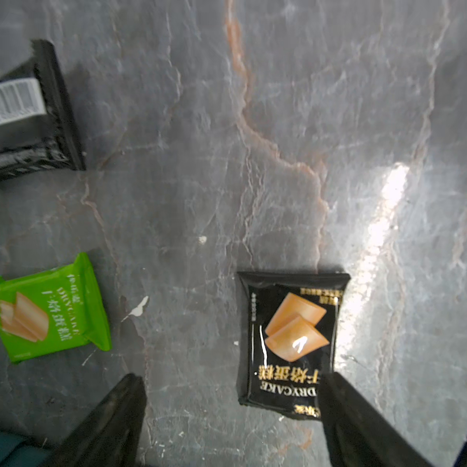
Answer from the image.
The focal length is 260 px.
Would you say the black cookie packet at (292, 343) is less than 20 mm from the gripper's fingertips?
No
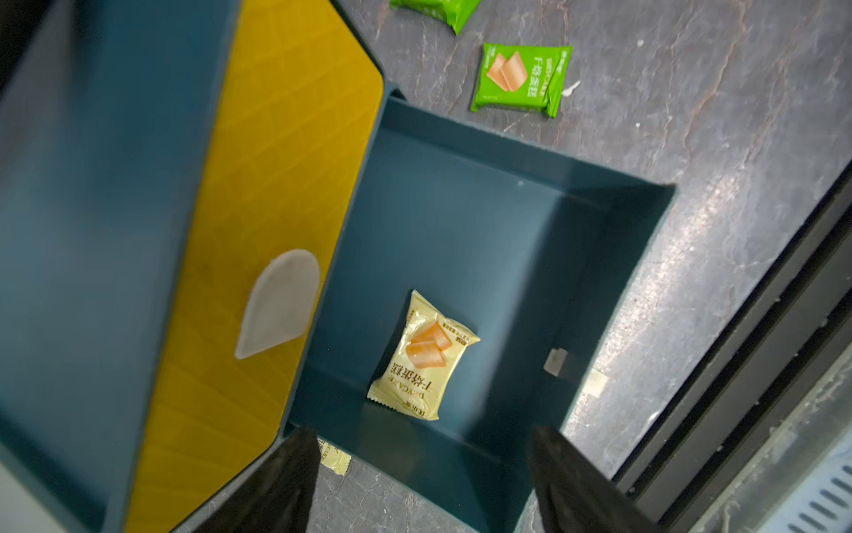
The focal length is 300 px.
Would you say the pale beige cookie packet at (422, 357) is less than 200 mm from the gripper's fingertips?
Yes
